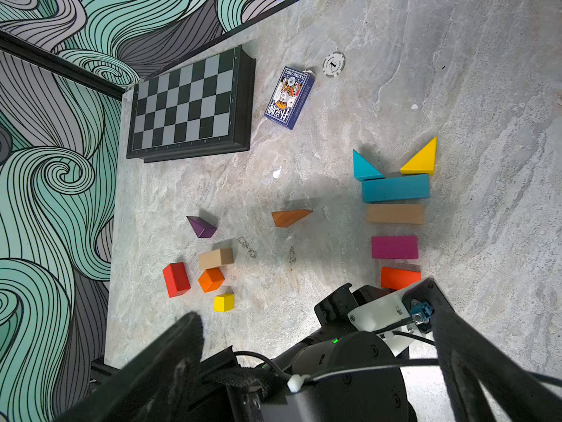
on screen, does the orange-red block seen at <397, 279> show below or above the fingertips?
Above

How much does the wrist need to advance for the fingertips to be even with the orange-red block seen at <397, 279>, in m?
Approximately 0.185 m

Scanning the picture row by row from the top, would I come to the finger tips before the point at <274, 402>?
Yes

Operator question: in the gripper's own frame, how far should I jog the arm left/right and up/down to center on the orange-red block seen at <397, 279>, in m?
0.109 m to the right / 0.134 m down

